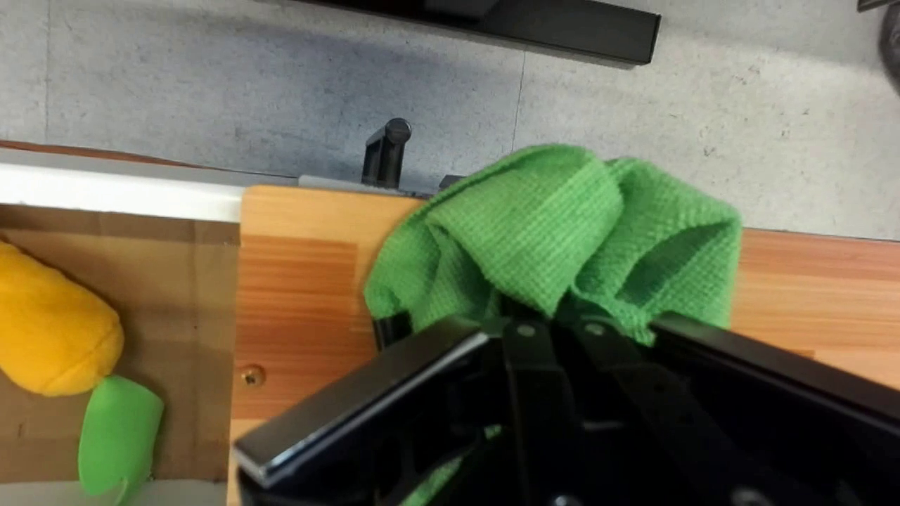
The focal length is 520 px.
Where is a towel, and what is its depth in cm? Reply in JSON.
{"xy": [534, 225], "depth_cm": 13.8}
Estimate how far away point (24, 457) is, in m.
0.256
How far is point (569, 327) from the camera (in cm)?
12.8
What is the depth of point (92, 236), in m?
0.235
